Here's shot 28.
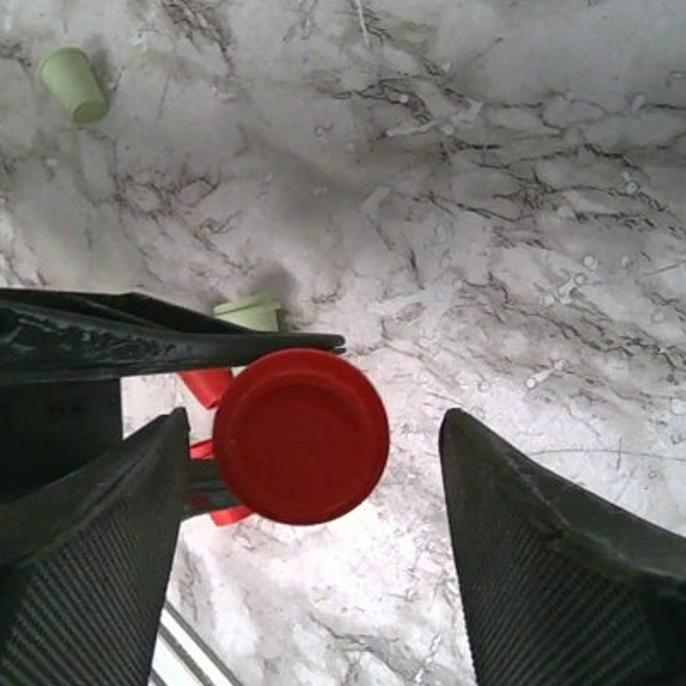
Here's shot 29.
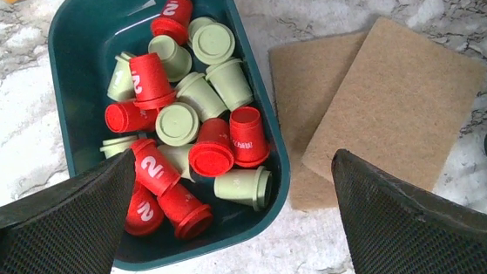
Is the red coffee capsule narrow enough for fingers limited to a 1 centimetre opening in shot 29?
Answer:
nope
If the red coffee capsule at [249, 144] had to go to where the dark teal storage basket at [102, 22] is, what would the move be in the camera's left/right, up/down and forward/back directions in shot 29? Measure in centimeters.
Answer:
left 14.2 centimetres, up 11.5 centimetres, forward 6.1 centimetres
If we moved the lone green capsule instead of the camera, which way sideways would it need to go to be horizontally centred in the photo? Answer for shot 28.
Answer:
right
